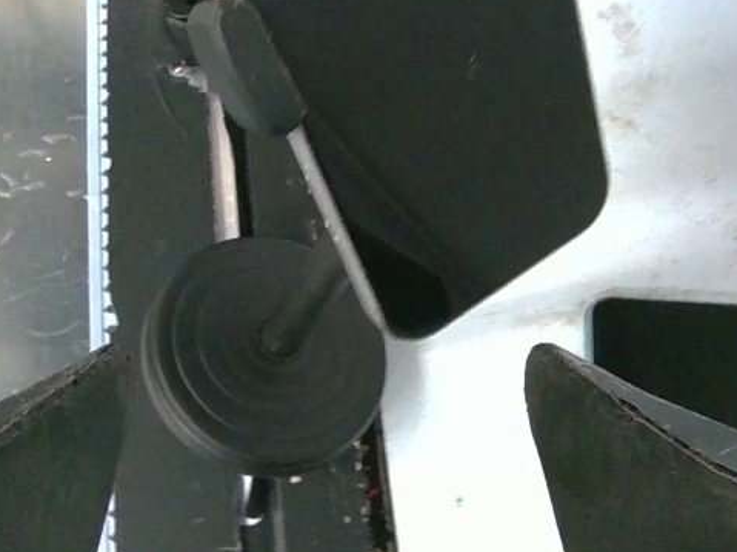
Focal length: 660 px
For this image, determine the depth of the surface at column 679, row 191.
35.8 centimeters.
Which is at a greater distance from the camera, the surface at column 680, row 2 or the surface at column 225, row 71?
The surface at column 680, row 2.
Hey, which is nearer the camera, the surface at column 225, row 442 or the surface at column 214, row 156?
The surface at column 225, row 442.
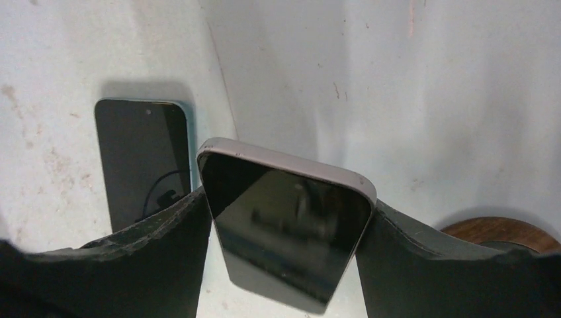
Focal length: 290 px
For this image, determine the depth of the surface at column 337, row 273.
14.1 centimeters.
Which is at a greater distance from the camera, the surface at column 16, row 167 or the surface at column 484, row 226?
The surface at column 16, row 167.
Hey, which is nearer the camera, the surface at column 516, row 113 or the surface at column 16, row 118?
The surface at column 516, row 113.
